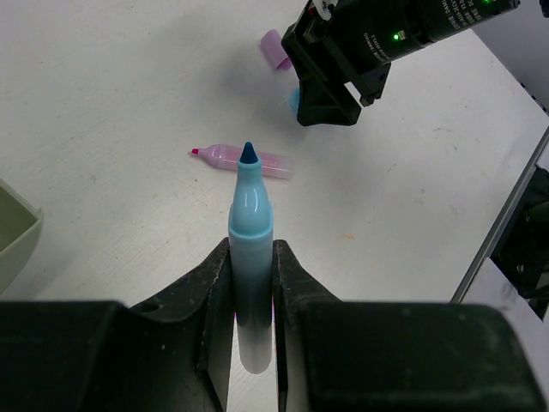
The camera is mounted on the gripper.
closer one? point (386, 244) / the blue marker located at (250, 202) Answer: The blue marker located at (250, 202)
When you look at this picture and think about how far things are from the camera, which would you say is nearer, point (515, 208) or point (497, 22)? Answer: Point (515, 208)
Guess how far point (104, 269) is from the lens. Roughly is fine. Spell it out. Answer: Twenty-eight centimetres
